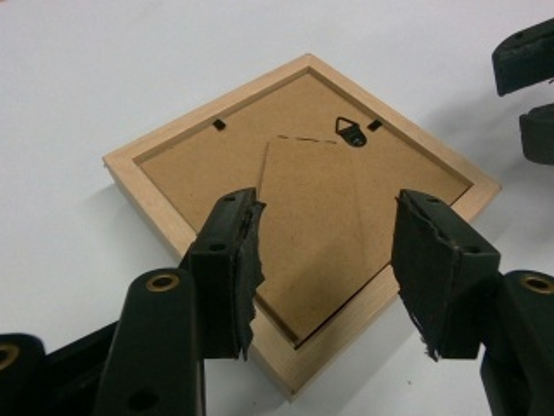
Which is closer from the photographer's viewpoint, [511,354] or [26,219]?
[511,354]

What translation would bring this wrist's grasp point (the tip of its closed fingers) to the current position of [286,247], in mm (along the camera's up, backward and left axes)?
(-7, -24, 11)

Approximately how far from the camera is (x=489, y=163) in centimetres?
20.2

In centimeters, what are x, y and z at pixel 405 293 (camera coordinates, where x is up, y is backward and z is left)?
(-2.1, -9.1, -3.2)

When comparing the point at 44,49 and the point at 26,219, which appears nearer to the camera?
the point at 26,219

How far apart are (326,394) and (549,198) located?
15.3 centimetres

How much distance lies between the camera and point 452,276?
0.233 ft

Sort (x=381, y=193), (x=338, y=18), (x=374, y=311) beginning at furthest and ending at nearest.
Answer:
1. (x=338, y=18)
2. (x=381, y=193)
3. (x=374, y=311)

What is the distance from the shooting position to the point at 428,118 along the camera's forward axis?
0.725 ft

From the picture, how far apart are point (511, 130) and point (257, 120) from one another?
15.4cm

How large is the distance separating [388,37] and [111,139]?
201 millimetres

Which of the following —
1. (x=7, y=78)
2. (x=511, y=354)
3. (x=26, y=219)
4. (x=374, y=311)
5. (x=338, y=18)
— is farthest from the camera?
(x=338, y=18)

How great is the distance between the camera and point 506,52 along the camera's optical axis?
16.3 cm

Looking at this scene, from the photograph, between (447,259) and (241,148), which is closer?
(447,259)

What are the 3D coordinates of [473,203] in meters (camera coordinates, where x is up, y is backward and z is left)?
(0.002, -0.150, -0.080)

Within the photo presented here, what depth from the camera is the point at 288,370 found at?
114mm

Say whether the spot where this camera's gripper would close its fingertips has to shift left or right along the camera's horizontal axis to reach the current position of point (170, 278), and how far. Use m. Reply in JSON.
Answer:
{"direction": "left", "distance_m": 0.035}

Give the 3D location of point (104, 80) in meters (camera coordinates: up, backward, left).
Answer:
(0.078, -0.235, 0.106)

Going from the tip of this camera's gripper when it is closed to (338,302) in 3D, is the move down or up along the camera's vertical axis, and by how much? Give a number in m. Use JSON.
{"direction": "down", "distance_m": 0.024}

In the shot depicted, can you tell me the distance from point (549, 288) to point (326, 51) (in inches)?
8.99

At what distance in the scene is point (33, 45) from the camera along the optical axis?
0.254 meters

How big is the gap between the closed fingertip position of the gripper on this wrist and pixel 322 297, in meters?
0.027

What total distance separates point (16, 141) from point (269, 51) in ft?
0.523

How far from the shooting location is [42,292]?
0.159m

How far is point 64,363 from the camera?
64 millimetres

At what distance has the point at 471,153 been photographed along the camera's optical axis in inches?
8.10

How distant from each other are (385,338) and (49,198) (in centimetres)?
16.7
